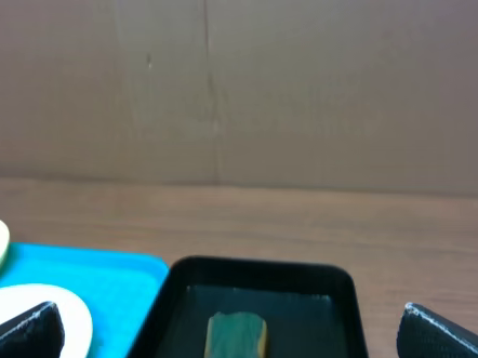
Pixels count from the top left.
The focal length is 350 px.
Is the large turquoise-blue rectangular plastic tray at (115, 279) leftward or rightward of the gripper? left
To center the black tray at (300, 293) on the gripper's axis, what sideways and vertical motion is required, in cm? right 7.6cm / down 18.3cm
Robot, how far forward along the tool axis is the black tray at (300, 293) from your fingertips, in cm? roughly 22.7cm
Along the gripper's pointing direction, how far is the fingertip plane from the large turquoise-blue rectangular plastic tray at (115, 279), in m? roughly 0.268m
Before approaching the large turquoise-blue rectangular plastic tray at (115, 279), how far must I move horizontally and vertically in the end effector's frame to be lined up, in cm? left 13.8cm / down 19.8cm
